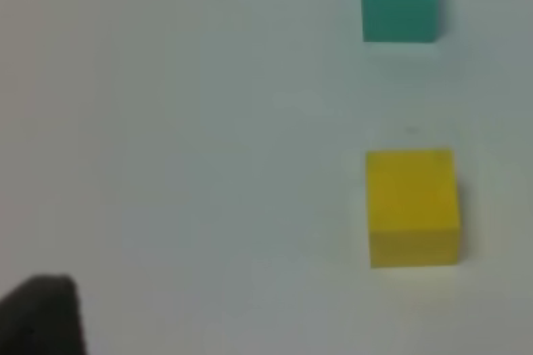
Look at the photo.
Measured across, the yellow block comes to 0.040 m.
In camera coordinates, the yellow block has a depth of 0.355 m.
